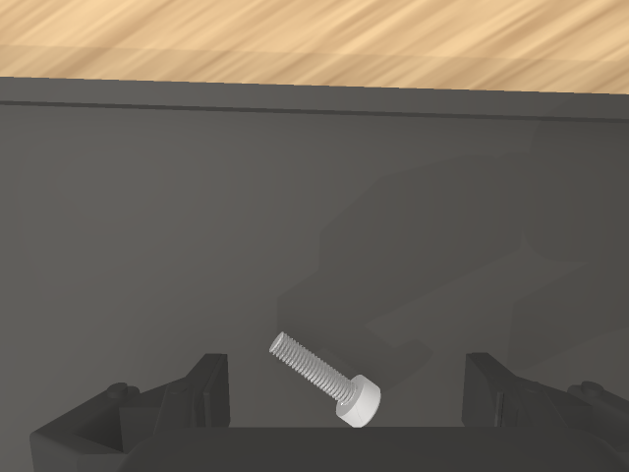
**Could you estimate how far the bolt at x=349, y=394 is from the camera? Answer in a sentence.**
The range from the camera to the bolt at x=349, y=394 is 0.127 m.

**From this vantage point, how far off is the spot at x=570, y=53? Answer in a sentence.**
The estimated depth of the spot at x=570, y=53 from the camera is 0.122 m.

**Please verify whether the lens is less than 0.2 m from the tray at x=306, y=243.**
yes

**The spot at x=234, y=101 — depth? Answer in a sentence.**
In this image, the depth of the spot at x=234, y=101 is roughly 0.116 m.

**how far away is the spot at x=562, y=82 from the camera in this shot
Answer in a sentence.**
Measured from the camera, the spot at x=562, y=82 is 0.124 m away.

**Quick check: how far is the tray at x=306, y=243 from the spot at x=492, y=295? Answer in a sentence.**
Measured point to point, the tray at x=306, y=243 and the spot at x=492, y=295 are 0.065 m apart.

